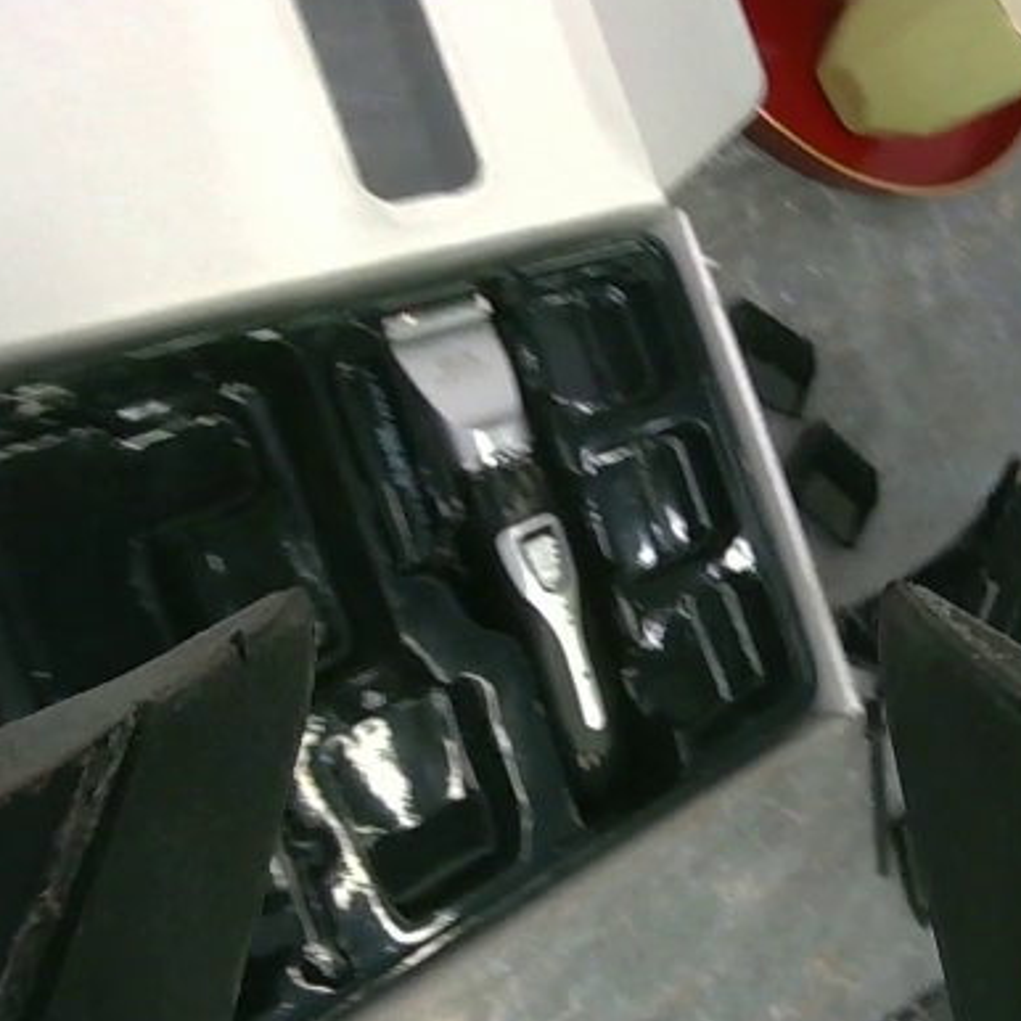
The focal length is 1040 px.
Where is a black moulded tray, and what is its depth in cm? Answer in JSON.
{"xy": [122, 495], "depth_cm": 29.6}
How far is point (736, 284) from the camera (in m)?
0.479
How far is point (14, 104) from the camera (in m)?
0.274
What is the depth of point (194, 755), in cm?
10.4
